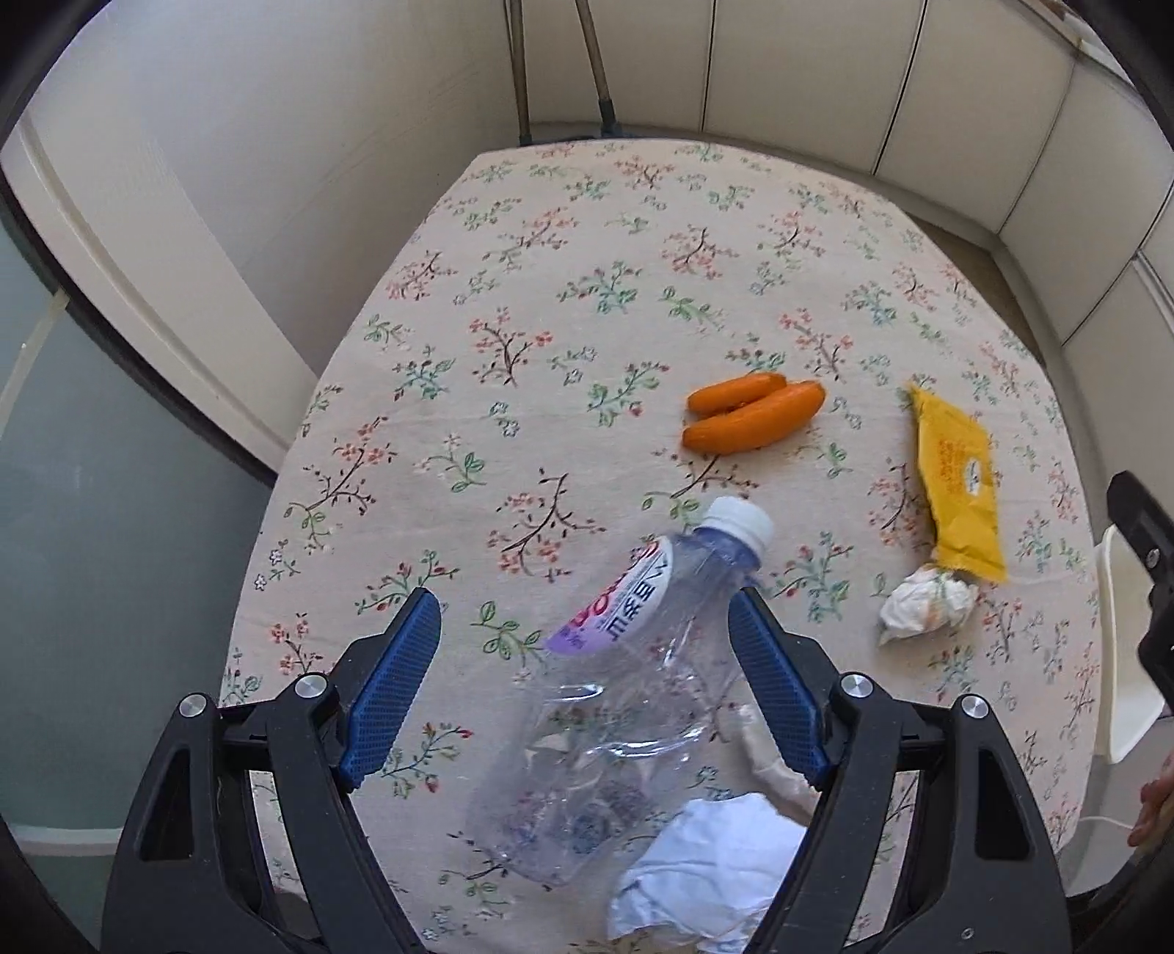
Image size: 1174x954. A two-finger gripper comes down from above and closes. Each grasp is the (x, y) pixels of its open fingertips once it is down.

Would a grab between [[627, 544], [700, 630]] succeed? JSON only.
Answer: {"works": true}

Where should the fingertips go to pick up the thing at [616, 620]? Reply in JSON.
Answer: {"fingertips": [[626, 544], [696, 631]]}

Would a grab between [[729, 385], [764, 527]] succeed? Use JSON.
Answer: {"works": false, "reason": "blocked"}

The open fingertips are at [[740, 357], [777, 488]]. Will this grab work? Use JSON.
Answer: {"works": true}

